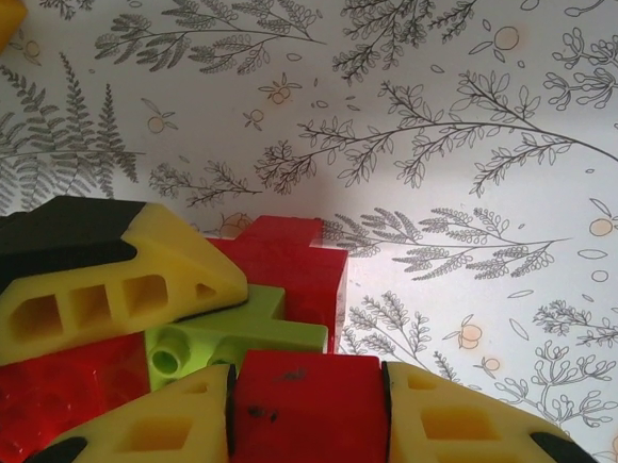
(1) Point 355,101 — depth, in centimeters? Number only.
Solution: 18.2
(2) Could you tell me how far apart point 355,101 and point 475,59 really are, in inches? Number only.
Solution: 2.0
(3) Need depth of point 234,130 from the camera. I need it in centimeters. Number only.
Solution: 19.6
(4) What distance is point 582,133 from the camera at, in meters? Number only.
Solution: 0.170
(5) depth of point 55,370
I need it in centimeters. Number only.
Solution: 9.6
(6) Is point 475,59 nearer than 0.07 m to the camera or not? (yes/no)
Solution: No
